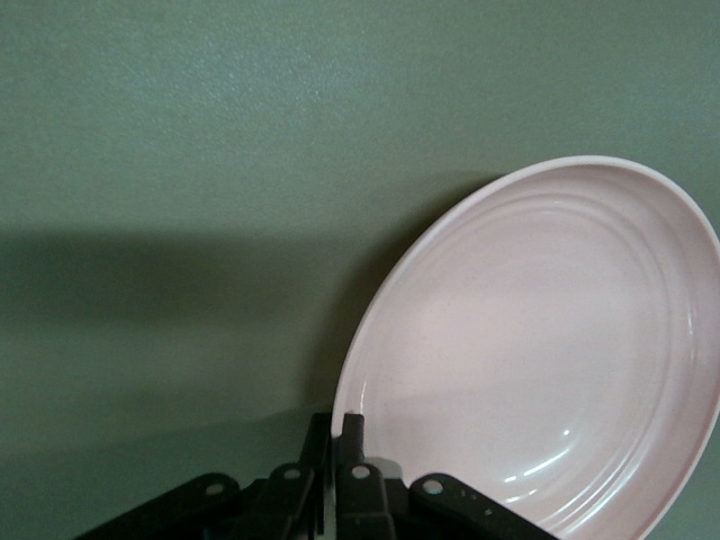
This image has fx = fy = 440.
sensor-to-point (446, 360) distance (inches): 7
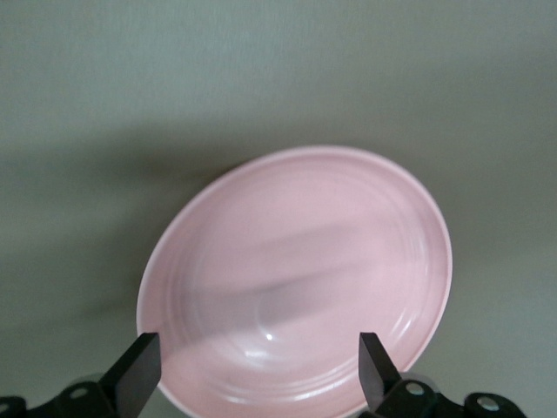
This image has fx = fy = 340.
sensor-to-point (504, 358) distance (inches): 12
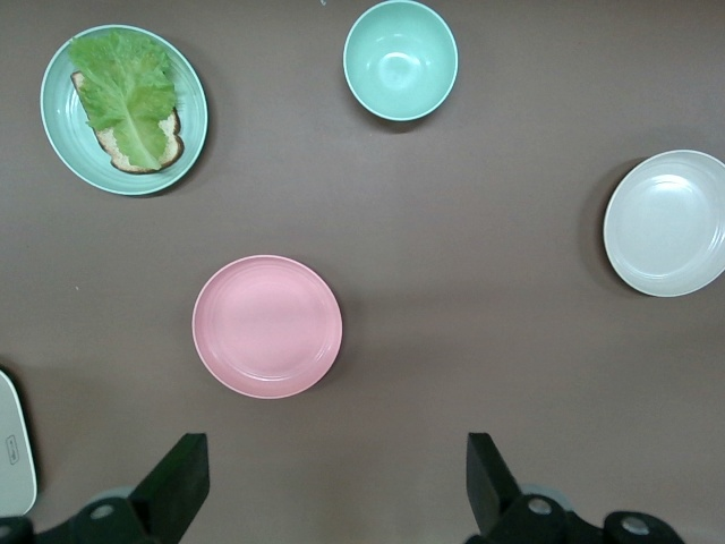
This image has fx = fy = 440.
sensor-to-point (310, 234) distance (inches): 23
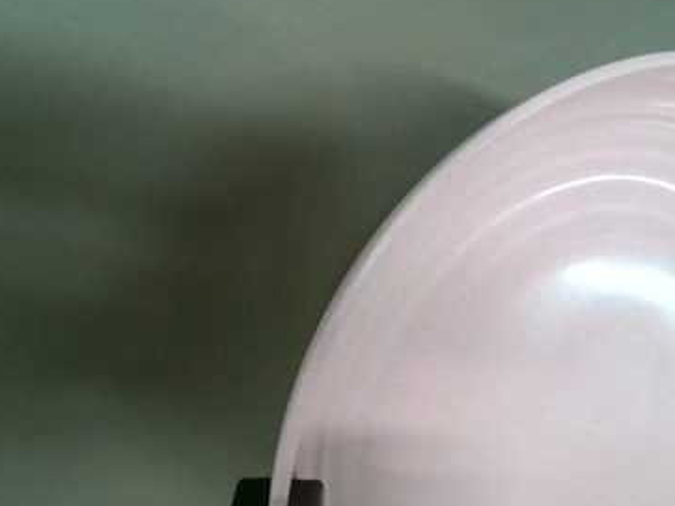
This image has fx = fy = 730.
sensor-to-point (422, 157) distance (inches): 12
